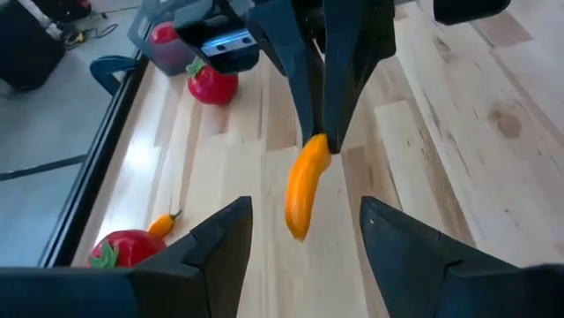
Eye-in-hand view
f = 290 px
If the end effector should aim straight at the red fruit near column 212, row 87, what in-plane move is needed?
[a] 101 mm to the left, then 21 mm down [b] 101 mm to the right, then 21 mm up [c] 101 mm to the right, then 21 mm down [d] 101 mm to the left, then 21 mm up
[d]
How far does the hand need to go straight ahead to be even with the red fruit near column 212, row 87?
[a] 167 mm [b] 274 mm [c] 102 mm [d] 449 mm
[b]
